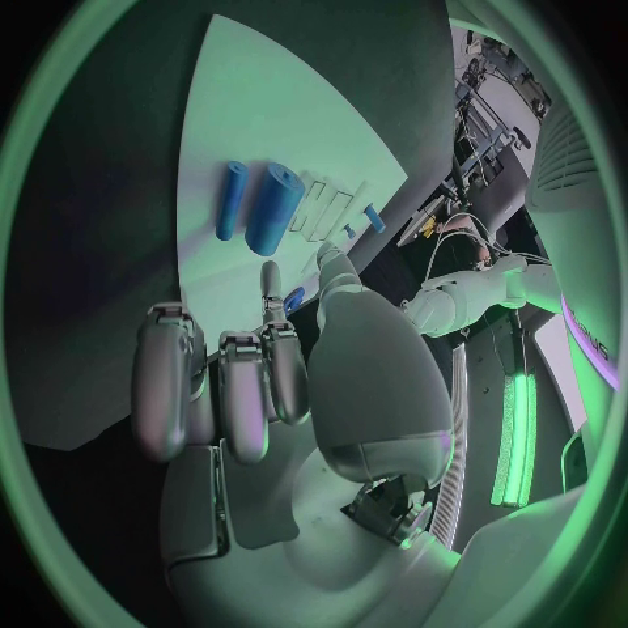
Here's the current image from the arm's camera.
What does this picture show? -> A robotic hand reaches toward a pale board with blue cylinders and other small parts on it, with a robot's body, a glowing green strip and cluttered equipment to the right.
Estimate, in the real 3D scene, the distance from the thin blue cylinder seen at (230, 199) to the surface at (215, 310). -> 0.158 m.
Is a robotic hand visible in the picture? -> Yes, a robotic hand is visible.
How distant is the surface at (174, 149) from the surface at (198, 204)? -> 0.038 m.
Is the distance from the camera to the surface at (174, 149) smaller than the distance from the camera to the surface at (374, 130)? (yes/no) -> Yes.
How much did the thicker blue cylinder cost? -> I can't tell its price from the photo.
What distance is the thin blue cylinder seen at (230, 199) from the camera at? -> 0.103 m.
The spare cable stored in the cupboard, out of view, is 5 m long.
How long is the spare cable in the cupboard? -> 5 m
